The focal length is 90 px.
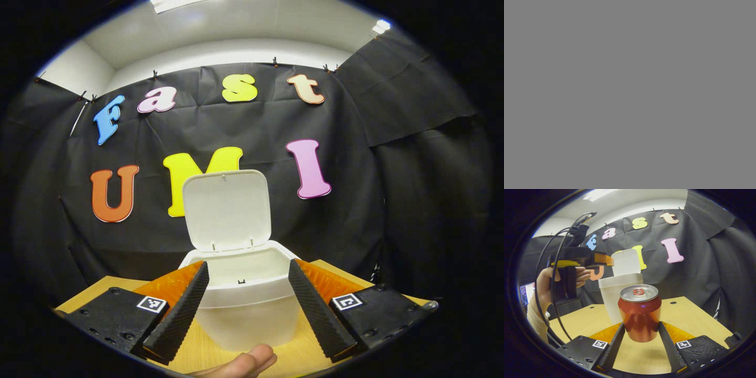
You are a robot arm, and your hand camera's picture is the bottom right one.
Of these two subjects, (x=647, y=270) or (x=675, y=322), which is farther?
(x=647, y=270)

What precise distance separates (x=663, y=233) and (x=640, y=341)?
97.3cm

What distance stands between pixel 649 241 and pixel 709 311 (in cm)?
108.2

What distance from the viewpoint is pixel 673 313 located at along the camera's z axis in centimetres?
41.9

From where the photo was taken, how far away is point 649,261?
30.32 inches

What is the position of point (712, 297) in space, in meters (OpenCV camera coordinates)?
(0.818, 0.154, 0.514)

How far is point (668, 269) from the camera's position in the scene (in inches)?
27.21

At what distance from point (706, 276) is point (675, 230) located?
0.63 m

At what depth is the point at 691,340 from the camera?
0.164 feet

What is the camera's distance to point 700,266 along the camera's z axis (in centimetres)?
56.3

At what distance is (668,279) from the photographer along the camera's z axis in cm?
70.7

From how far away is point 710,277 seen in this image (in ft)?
1.71

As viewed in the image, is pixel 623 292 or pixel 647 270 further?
pixel 647 270

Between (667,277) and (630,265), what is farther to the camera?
(667,277)

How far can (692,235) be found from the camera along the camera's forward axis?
531 mm

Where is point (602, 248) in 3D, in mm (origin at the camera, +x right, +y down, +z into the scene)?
(-394, -527, 1001)

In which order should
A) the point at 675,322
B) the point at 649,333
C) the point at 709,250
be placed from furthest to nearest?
1. the point at 709,250
2. the point at 675,322
3. the point at 649,333

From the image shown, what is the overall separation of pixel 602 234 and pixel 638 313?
134.7 centimetres

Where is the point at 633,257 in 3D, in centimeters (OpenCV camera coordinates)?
(1.6, -18.4, 50.0)

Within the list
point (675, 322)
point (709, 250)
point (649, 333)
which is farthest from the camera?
point (709, 250)

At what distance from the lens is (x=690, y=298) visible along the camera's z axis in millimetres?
639

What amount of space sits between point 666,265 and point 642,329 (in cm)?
71.5

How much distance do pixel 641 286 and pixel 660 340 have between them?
269mm
